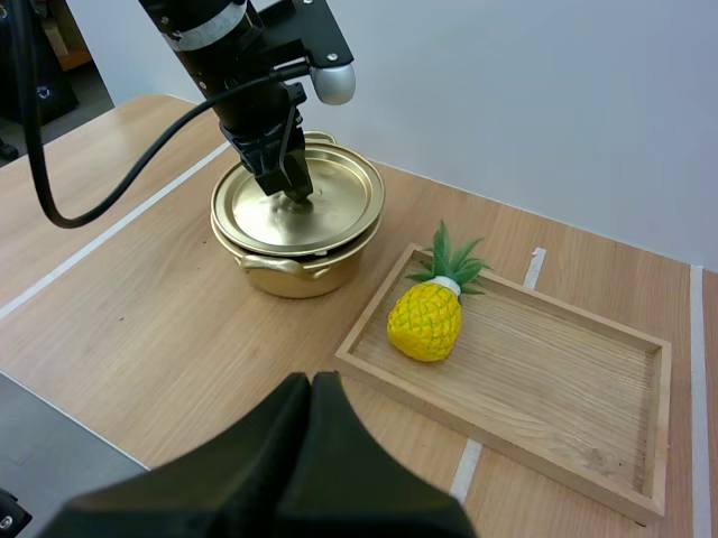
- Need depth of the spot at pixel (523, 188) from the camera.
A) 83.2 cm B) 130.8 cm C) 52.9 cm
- C
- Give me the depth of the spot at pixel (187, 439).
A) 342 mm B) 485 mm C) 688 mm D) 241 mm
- A
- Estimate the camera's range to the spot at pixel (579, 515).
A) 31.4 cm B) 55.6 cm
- A
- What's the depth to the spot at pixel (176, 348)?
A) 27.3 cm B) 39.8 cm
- B
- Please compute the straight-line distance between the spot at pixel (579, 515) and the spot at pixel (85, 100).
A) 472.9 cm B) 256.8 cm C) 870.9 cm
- B
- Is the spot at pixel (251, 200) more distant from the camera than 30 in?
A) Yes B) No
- B
